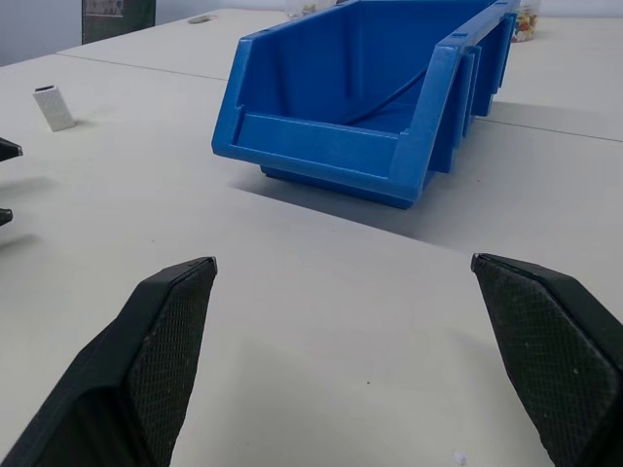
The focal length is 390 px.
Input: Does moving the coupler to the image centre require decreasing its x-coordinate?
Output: No
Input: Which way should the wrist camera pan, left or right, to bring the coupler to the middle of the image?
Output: Left
